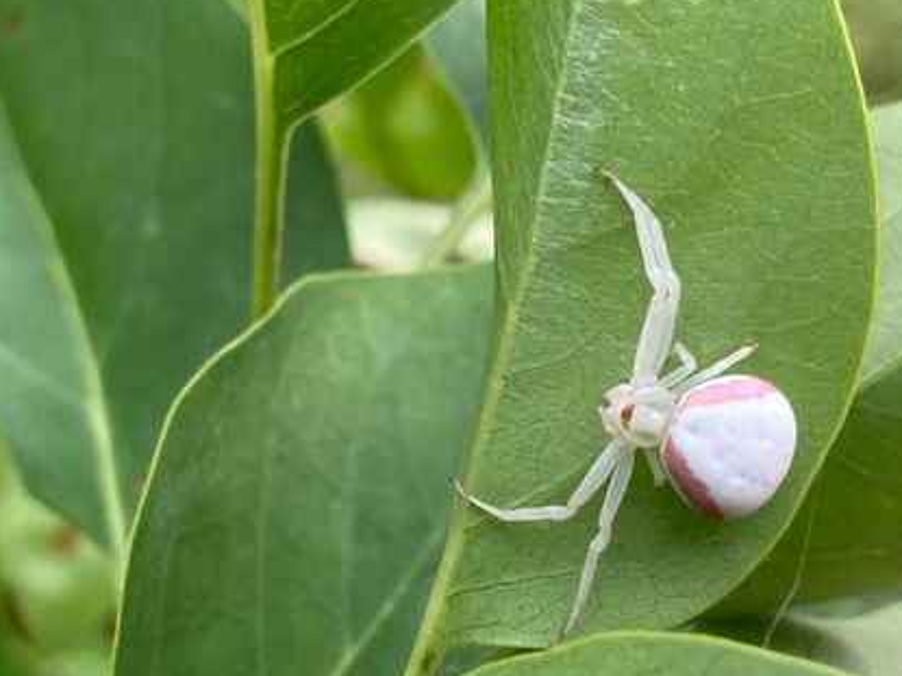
<question>Tell me how wide the white crab spider seen at 674,422 is.
[1] 1.3 inches
[2] 0.8 inches</question>
<answer>2</answer>
<question>Where along the depth axis is the white crab spider seen at 674,422, counting from the camera?
[1] 9.2 inches
[2] 17.3 inches
[3] 2.6 inches
[4] 4.9 inches</question>
<answer>4</answer>
